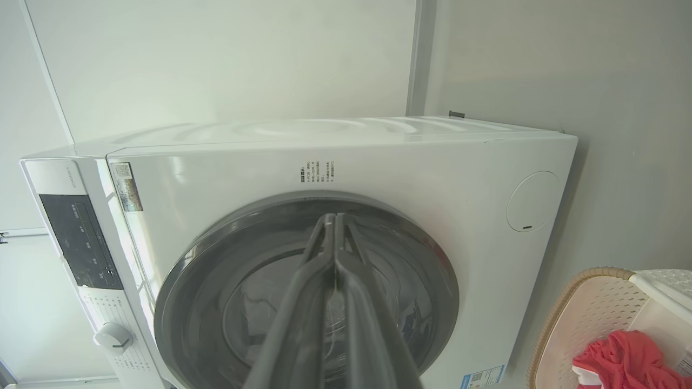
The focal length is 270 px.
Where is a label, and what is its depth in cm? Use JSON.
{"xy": [318, 169], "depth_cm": 38.5}
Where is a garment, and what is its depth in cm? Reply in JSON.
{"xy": [618, 363], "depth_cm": 33.4}
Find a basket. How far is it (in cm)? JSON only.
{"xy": [613, 299], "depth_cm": 33.4}
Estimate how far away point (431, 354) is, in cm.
51.0
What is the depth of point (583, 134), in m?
0.454
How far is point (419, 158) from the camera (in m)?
0.405
